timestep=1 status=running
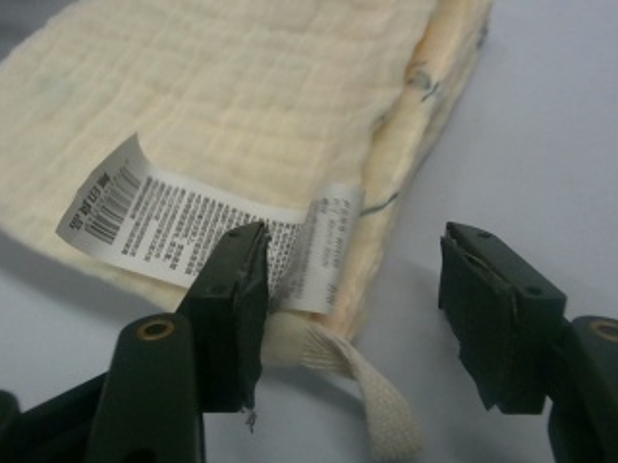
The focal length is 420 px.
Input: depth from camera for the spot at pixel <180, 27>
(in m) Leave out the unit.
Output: 0.183
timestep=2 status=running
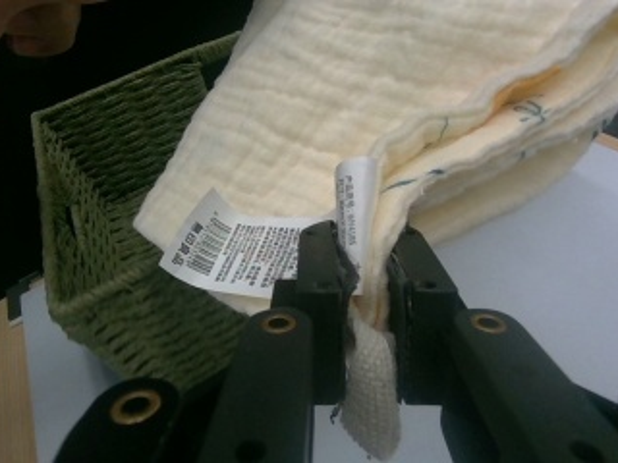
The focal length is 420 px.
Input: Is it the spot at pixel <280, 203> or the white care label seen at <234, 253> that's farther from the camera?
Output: spot at pixel <280, 203>
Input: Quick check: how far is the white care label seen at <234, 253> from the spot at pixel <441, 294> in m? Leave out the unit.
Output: 0.080
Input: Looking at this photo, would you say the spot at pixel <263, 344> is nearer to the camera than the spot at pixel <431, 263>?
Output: Yes
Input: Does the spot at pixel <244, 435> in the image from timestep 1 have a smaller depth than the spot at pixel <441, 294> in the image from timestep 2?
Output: No
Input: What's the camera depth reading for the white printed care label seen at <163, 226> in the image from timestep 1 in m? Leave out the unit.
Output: 0.128
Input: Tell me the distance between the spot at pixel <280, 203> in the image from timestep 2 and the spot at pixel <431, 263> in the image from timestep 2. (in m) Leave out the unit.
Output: 0.084
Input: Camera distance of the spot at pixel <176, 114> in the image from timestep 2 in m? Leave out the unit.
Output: 0.417
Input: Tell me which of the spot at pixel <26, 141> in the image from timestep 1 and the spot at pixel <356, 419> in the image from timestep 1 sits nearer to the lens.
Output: spot at pixel <356, 419> in the image from timestep 1
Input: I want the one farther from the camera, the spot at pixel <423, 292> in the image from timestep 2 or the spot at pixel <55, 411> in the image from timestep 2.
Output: spot at pixel <55, 411> in the image from timestep 2
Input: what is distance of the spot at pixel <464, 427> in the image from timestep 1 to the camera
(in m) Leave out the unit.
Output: 0.105
